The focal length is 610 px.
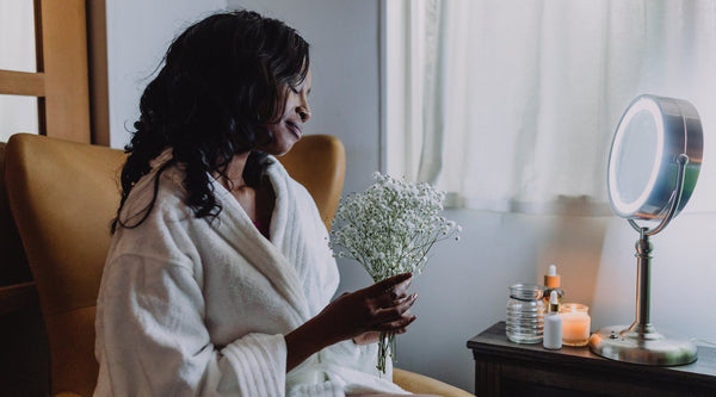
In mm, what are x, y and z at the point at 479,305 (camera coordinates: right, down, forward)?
(340, 302, 1715)

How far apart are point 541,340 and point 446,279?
1.39ft

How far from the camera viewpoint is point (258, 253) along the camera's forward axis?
98 cm

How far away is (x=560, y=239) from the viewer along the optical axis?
1.58 metres

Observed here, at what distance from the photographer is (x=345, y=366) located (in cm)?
111

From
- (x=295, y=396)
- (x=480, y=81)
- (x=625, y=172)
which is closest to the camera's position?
(x=295, y=396)

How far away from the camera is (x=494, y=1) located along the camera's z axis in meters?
1.62

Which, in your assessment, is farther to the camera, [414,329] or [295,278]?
[414,329]

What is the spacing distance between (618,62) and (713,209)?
1.32 feet

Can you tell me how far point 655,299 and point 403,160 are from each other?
757mm

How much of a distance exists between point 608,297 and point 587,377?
0.32 m

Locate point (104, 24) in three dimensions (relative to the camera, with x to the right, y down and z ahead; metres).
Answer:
(-0.65, -0.44, 1.56)

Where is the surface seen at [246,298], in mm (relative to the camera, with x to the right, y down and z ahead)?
(-174, 157, 955)

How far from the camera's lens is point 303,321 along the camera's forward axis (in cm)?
100

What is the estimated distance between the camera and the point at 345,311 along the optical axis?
0.91 meters

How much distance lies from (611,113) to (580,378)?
637mm

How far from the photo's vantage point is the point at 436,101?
1.72m

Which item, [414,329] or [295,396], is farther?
[414,329]

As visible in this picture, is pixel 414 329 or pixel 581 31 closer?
pixel 581 31

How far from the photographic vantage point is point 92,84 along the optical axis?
1602 millimetres

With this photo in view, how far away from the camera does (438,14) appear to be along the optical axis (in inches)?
67.0

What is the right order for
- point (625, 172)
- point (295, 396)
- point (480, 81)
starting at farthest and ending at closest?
point (480, 81), point (625, 172), point (295, 396)

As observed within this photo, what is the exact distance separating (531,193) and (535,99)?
9.6 inches
